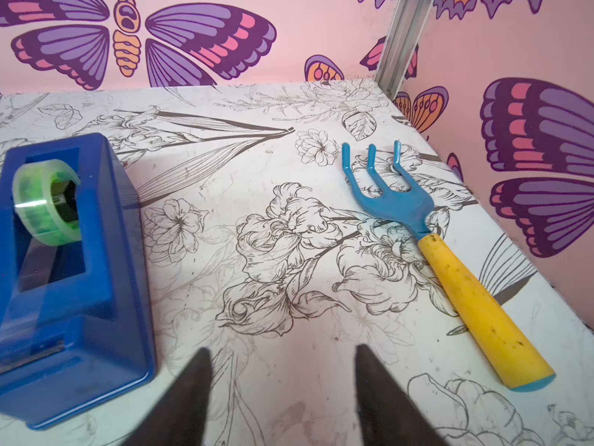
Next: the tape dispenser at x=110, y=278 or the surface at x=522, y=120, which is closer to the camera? The nearer to the camera, of the tape dispenser at x=110, y=278 and the surface at x=522, y=120, is the tape dispenser at x=110, y=278.
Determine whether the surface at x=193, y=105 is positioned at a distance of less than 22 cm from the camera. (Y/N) N
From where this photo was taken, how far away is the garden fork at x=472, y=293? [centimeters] The photo places the garden fork at x=472, y=293 at a depth of 17.7 cm.
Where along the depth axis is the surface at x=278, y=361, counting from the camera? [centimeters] From the lens, the surface at x=278, y=361 is about 15.8 cm away.
